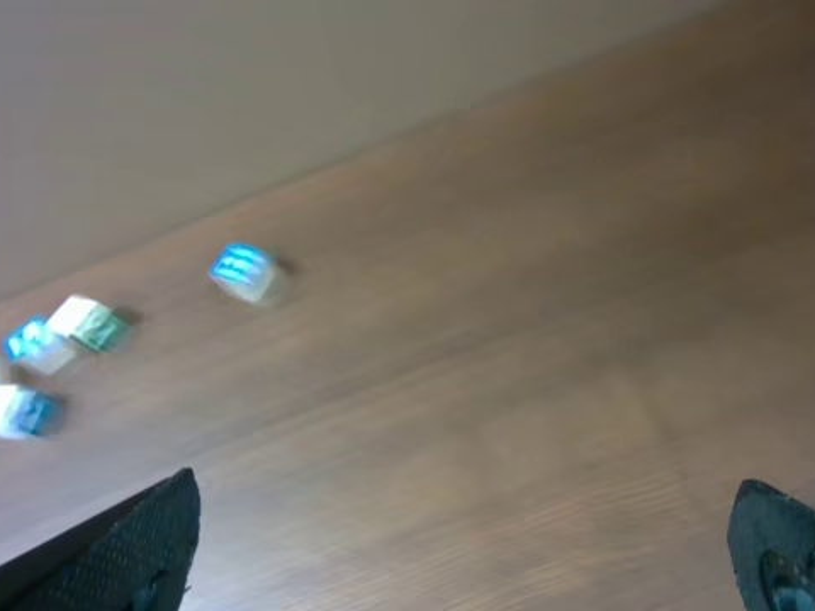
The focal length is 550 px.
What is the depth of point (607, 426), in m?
0.317
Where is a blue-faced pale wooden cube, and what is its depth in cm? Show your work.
Pixel: (38, 348)
Edges: (18, 330), (58, 369)
Span in pixels = √((58 - 18)² + (369 - 330)²) = 56 px
Actual span ≈ 4.1 cm
Distance from the camera = focal length · actual span / span in pixels = 550 · 4.1 / 56 = 40.3 cm
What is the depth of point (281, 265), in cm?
44.7
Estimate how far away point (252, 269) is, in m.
0.412
